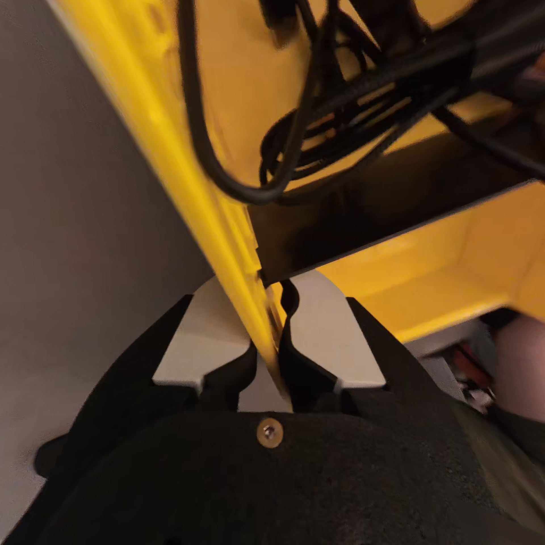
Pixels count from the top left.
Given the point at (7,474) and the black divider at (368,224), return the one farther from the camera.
the point at (7,474)
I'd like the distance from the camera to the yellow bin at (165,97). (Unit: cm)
4.0 centimetres
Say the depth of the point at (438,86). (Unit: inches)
3.2 inches
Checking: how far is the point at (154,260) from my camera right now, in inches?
6.2 inches
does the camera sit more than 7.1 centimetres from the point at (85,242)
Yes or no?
yes
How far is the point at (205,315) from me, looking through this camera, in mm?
84 millimetres
